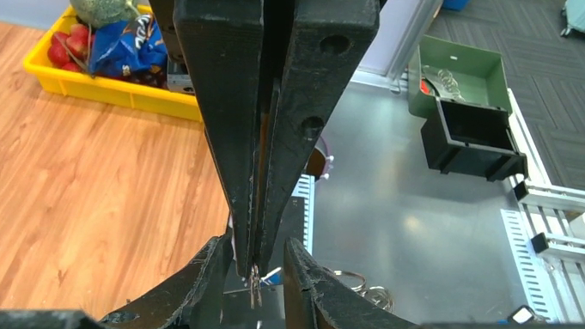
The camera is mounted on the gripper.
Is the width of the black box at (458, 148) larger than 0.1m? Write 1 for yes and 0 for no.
1
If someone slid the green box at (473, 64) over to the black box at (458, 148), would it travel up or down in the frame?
Down
